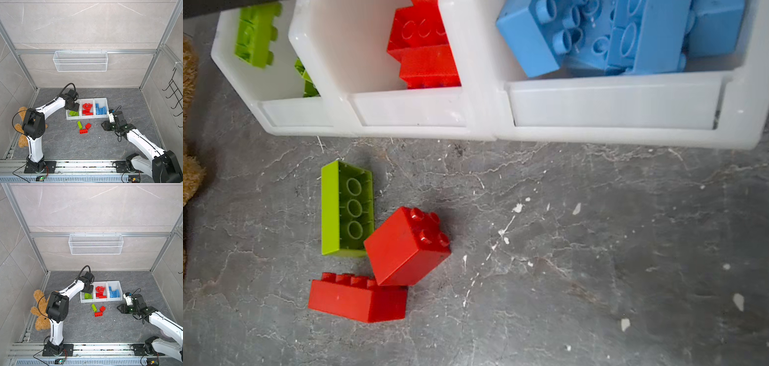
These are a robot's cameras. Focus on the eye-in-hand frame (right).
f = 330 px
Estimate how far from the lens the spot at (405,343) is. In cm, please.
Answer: 22.7 cm
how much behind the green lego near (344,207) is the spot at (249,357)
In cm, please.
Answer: 7.4 cm
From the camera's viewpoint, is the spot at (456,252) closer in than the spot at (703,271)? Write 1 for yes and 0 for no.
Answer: 0
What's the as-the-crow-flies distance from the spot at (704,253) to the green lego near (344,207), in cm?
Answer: 23.0 cm
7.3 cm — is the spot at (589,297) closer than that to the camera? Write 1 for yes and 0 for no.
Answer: 0
